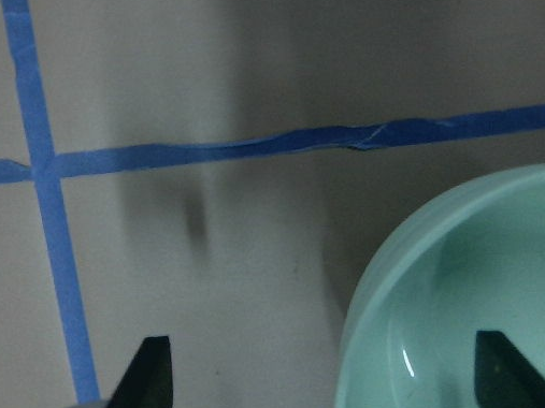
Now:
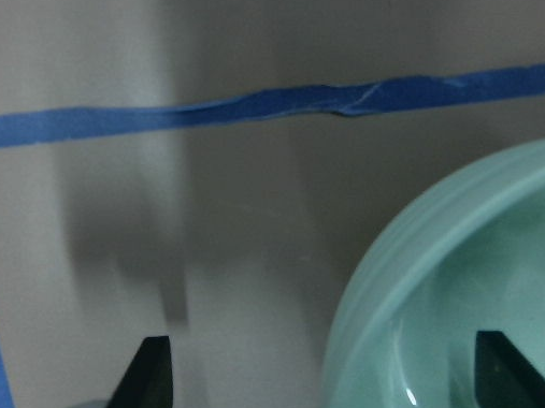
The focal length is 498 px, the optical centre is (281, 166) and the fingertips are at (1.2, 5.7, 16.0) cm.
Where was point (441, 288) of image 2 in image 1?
[436, 288]
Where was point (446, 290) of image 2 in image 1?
[438, 288]
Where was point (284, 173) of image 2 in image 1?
[310, 194]
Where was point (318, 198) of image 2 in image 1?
[337, 213]
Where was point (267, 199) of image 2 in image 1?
[296, 214]
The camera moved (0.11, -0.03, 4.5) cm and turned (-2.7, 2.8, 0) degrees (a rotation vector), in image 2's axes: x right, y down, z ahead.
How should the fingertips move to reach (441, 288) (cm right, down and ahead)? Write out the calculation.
Match in image 1: (436, 288)
Lens distortion: small
With the camera's turn undone = (436, 288) rotated by (2.7, -2.8, 0) degrees = (408, 262)
Parallax in x = 408 − 441 = -33 px
Pixels from centre = 408 − 281 = 127 px
Depth = (focal length × move right − pixels from centre × move ahead) / parallax = (498 × 0.11 − 127 × 4.5) / (-33) = (54.78 − 571.5) / (-33) = -516.72 / (-33) = 15.7 cm
Right of the camera = (x − centre x) × depth / focal length = (441 − 281) × 15.7 / 498 = 5.0 cm
Down from the camera = (y − centre y) × depth / focal length = (288 − 166) × 15.7 / 498 = 3.8 cm
Offset = (right, down, depth) − fingertips = (5.0, 3.8, 15.7) − (1.2, 5.7, 16.0) = (3.8, -1.9, -0.3) cm
If I closed now, would that point be between the fingertips? no
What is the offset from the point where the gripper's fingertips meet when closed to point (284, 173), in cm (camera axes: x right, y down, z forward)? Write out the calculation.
Match in image 1: (310, 194)
Lens distortion: small
With the camera's turn undone = (310, 194) rotated by (2.7, -2.8, 0) degrees = (286, 170)
Parallax in y = 170 − 173 = -3 px, too small to triangulate
Estimated depth ≈ 16.1 cm
Right of the camera = (x − centre x) × depth / focal length = (284 − 281) × 16.1 / 498 = 0.1 cm
Down from the camera = (y − centre y) × depth / focal length = (173 − 166) × 16.1 / 498 = 0.2 cm
Offset = (right, down, depth) − fingertips = (0.1, 0.2, 16.1) − (1.2, 5.7, 16.0) = (-1.1, -5.5, 0.1) cm
If I closed now, would that point be between the fingertips? no
